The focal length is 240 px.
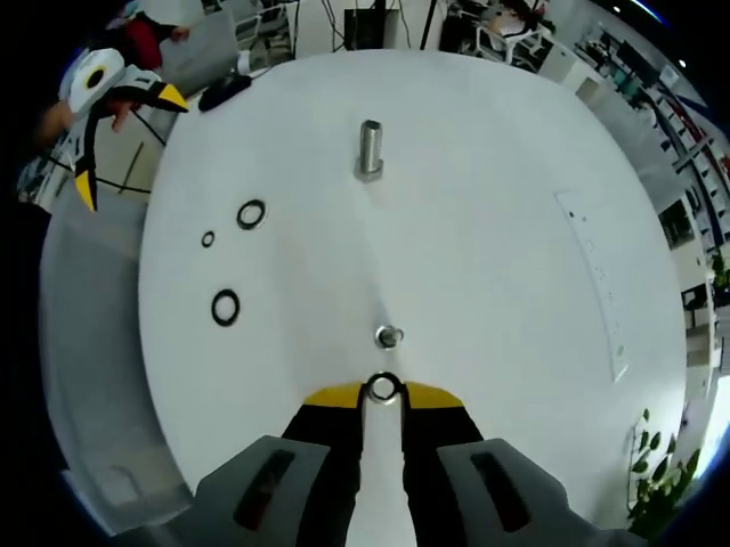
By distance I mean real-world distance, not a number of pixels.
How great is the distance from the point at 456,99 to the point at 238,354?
0.453m

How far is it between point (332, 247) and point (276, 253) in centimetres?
5.3

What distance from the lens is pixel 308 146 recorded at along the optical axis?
0.247 metres

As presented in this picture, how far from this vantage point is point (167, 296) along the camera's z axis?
0.625 feet

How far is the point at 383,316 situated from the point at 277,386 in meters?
0.110

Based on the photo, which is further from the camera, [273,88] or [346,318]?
[273,88]

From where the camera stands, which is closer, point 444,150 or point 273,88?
point 444,150

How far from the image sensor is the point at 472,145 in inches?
10.43

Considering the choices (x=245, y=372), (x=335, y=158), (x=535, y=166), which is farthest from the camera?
(x=535, y=166)

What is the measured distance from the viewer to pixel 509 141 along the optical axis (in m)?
0.277

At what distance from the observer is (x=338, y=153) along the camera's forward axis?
0.805 feet

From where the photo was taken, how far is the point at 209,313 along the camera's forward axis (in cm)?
19.0

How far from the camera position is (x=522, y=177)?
258mm

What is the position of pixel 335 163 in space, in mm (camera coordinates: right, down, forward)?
(-42, -126, 241)

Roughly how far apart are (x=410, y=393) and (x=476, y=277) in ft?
0.494

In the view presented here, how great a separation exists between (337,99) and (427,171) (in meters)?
0.182

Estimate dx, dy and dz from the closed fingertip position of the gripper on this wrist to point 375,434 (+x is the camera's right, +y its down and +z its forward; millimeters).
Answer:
(-3, 69, 47)

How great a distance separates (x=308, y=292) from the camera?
202mm

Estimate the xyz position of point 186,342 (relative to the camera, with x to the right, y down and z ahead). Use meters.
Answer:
(-0.185, 0.063, 0.181)

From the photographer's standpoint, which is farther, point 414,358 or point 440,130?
point 440,130

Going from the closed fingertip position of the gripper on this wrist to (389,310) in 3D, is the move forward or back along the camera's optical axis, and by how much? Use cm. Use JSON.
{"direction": "forward", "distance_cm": 7.7}

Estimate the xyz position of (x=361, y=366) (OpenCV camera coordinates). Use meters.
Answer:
(-0.011, 0.071, 0.188)

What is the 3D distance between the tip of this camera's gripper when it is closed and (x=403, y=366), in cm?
6.8

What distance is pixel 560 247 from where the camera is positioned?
0.233m

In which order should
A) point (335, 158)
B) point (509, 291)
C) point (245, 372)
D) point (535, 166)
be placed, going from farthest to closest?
point (535, 166) > point (335, 158) > point (509, 291) > point (245, 372)

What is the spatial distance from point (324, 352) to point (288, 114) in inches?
12.14

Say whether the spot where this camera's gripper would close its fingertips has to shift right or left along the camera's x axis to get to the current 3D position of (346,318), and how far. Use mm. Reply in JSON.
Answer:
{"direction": "left", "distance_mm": 27}
